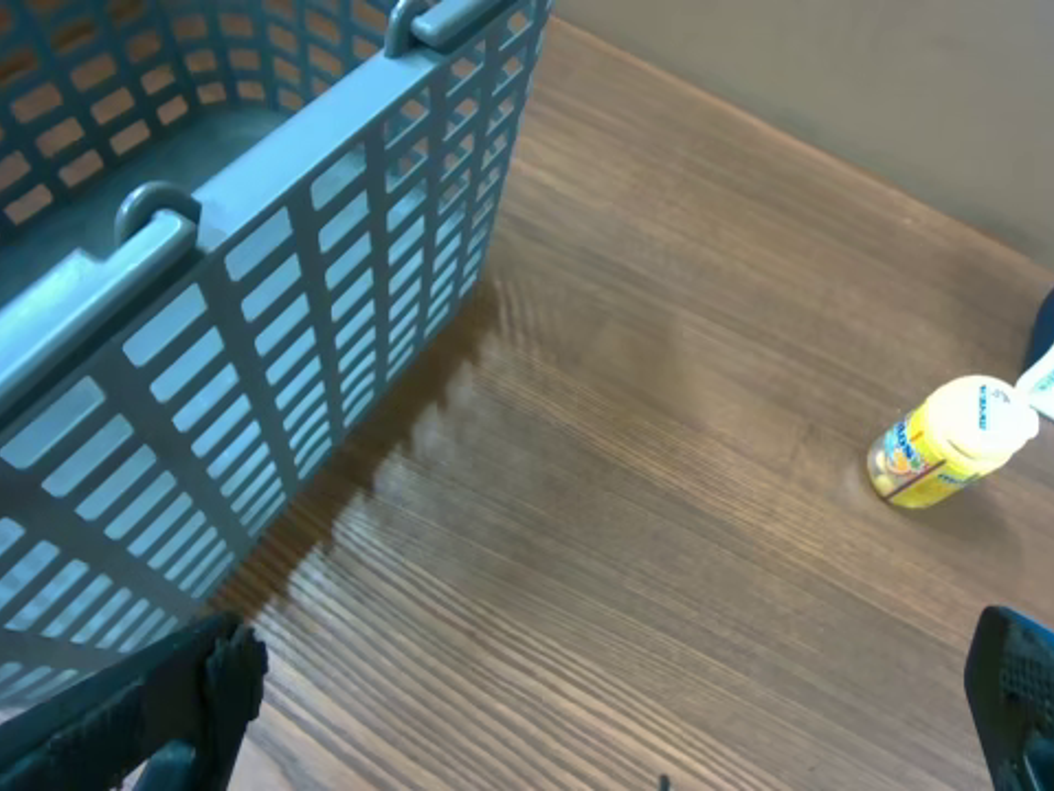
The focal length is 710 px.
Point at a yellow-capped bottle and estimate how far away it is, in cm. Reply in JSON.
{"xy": [971, 427], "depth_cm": 41.0}
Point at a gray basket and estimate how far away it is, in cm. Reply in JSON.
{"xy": [165, 339], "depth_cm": 20.1}
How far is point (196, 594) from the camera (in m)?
0.34
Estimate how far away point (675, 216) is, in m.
0.58
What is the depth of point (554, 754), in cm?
37.5
